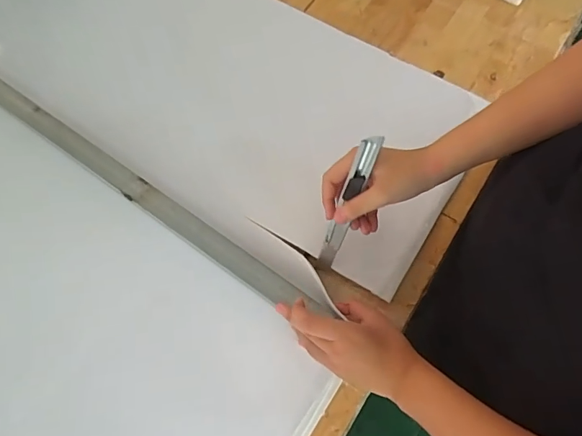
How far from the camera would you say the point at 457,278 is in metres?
0.409

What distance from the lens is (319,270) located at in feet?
1.622

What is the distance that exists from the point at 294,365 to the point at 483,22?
55.5 centimetres

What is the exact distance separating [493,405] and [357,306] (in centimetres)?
14.9

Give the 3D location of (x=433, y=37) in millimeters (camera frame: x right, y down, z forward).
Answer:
(208, -265, 625)

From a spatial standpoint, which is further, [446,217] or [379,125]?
[379,125]

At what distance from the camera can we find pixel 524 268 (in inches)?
13.43

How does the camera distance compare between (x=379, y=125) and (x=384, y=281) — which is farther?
(x=379, y=125)

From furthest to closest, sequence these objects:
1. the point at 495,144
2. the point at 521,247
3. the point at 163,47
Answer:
the point at 163,47, the point at 495,144, the point at 521,247

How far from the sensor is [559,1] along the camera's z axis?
0.648m

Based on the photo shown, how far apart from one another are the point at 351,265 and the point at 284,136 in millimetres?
248

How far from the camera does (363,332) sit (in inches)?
15.86

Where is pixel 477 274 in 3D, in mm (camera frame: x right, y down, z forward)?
(171, 52, 392)

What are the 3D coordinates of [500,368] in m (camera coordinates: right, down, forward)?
(0.173, 0.125, 0.353)

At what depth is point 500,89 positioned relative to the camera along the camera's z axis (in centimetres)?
58.8

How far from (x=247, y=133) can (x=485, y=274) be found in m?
0.390

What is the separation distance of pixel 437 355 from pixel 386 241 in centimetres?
14.2

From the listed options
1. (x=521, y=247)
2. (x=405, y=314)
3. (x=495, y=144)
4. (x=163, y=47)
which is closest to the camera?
(x=521, y=247)

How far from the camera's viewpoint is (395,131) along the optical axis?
0.624 metres

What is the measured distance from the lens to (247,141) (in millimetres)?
641

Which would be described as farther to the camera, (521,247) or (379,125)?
(379,125)

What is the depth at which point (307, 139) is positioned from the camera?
64.2cm

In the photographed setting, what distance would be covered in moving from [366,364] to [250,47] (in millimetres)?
448
